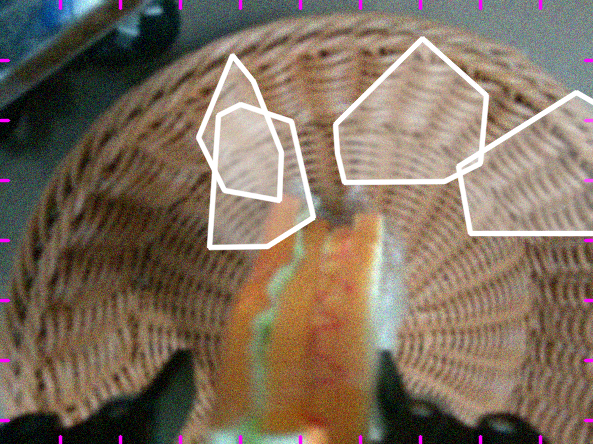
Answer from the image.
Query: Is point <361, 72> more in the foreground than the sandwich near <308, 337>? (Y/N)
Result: N
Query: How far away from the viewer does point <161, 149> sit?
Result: 17.7 cm
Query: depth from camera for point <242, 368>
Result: 11.6 cm
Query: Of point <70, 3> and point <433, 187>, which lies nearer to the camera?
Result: Point <70, 3>
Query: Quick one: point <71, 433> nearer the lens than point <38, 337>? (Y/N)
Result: Y
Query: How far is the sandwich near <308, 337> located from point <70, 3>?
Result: 12.3 cm
